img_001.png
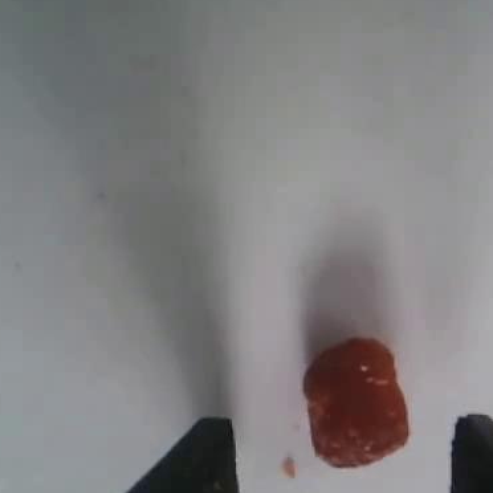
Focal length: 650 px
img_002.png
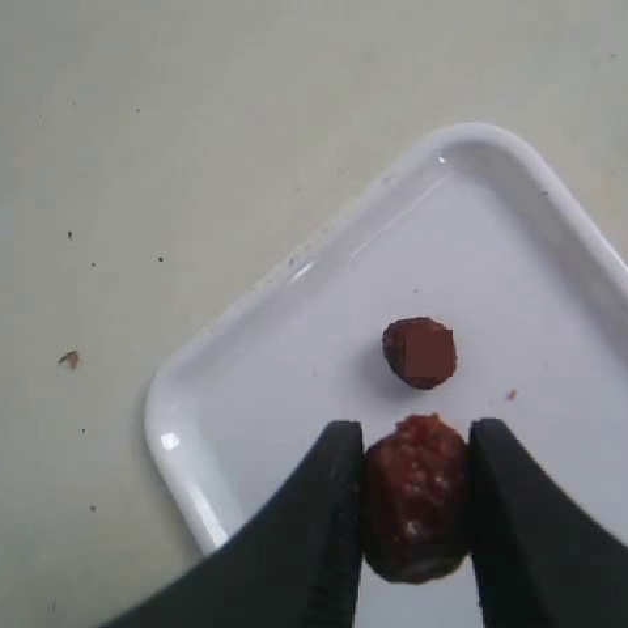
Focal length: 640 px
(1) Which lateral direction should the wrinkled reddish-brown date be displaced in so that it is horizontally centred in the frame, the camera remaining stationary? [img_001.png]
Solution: left
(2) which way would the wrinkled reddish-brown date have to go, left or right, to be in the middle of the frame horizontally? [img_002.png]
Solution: left
